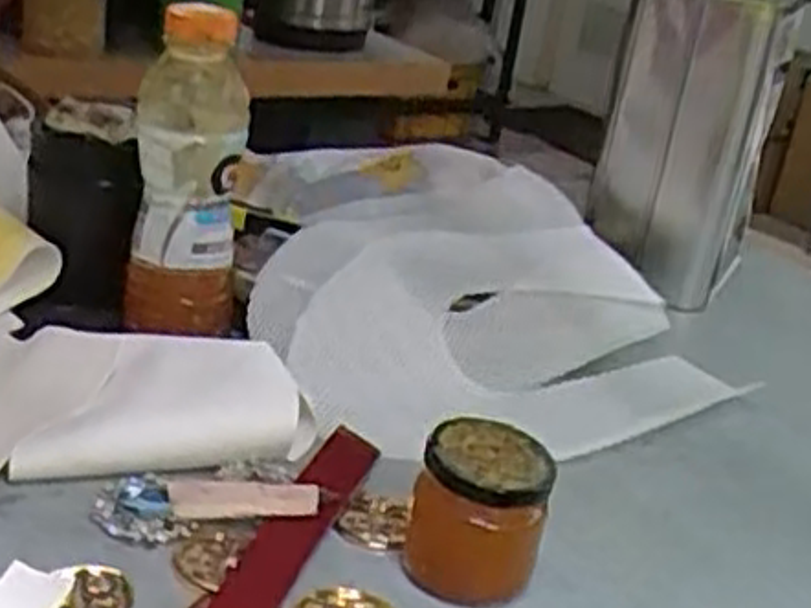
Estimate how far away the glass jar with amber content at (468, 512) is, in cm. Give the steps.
Edges: (500, 421), (455, 604)
Actual span ≈ 8.7 cm
Apparent span = sqrt((500 - 455)^2 + (604 - 421)^2) = 188 px
Focal length ≈ 1180 px
Depth = focal length * actual span / apparent span = 1180 * 8.7 / 188 = 54.6 cm
